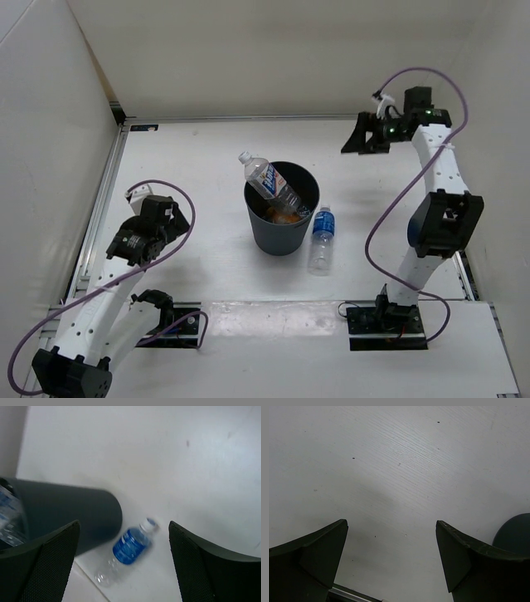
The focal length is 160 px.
How big is the sideways gap from the hand to the bin at (515, 528), and which way? Roughly is fine.
Answer: 9 inches right
Moving forward 2 inches along where it's aimed, does the hand stay short of the bin at (515, 528)?
Answer: yes
